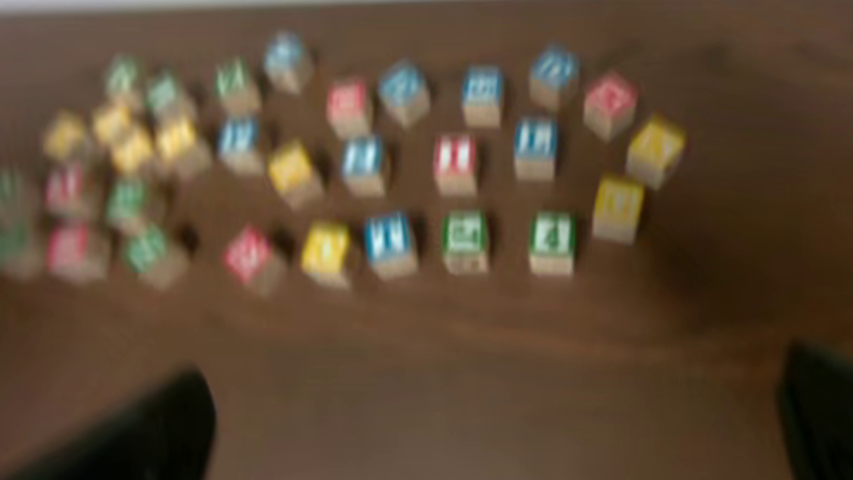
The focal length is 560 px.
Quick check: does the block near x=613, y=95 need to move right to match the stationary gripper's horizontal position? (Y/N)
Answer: N
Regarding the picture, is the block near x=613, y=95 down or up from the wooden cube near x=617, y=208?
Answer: Up
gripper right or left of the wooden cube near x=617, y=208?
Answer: Left
